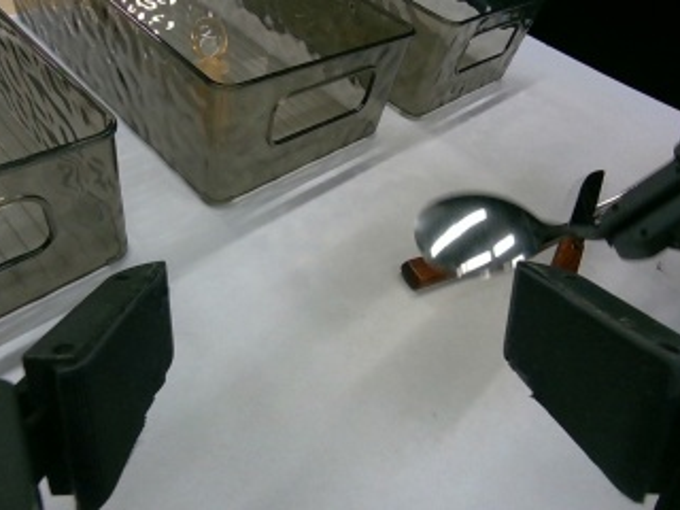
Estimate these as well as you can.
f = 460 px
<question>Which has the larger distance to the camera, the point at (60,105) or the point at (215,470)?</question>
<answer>the point at (60,105)</answer>
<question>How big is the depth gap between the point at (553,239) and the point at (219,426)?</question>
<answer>12.2 centimetres</answer>
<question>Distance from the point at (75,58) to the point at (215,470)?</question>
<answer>27.7 centimetres</answer>
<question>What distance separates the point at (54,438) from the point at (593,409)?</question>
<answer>8.3 centimetres</answer>
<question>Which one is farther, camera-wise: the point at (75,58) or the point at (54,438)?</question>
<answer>the point at (75,58)</answer>
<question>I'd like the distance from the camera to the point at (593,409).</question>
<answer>7.7 centimetres</answer>
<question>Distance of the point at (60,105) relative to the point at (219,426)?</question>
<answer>15.8 centimetres</answer>
